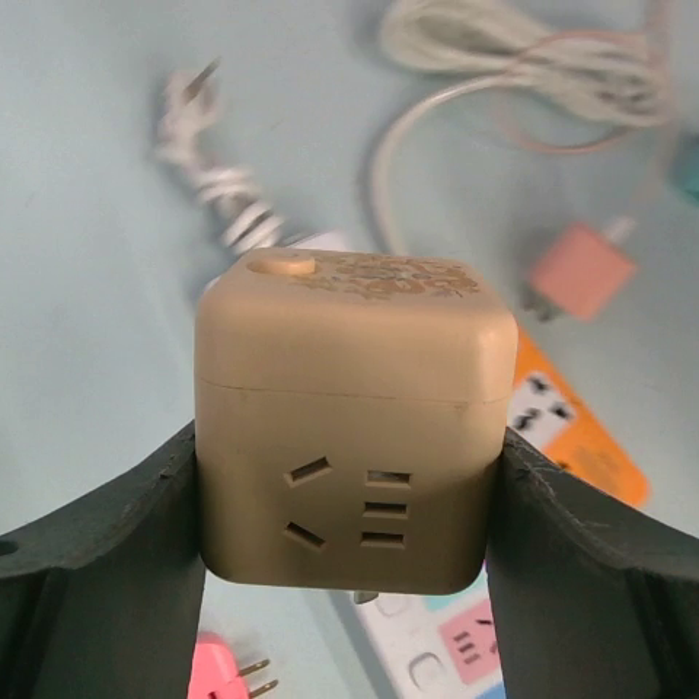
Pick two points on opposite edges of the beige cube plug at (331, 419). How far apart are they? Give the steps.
True span ≈ 5.5 cm
Edge pixels: (195, 412), (506, 430)
Span in the image = √((506 − 195)² + (430 − 412)²) = 312 px
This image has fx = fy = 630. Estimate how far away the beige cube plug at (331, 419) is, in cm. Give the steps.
Distance from the camera = focal length × true span / span in the image = 630 × 5.5 / 312 = 11.1 cm
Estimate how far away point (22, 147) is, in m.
0.341
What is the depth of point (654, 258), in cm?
39.0
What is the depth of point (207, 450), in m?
0.111
